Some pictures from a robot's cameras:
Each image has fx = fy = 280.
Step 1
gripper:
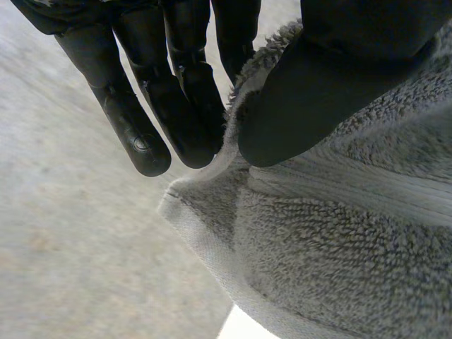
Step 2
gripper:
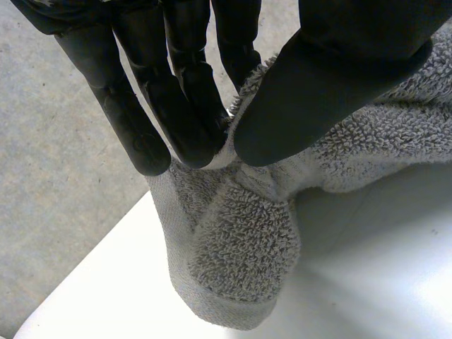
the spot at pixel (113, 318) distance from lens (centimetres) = 35.9
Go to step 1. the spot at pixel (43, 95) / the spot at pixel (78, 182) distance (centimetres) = 20.2
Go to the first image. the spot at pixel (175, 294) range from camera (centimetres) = 58.5
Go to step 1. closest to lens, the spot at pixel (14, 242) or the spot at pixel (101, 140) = spot at pixel (14, 242)
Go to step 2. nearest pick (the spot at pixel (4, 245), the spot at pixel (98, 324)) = spot at pixel (98, 324)
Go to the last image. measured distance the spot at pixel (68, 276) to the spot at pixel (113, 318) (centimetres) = 33.1
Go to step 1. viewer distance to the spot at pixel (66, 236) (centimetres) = 54.3
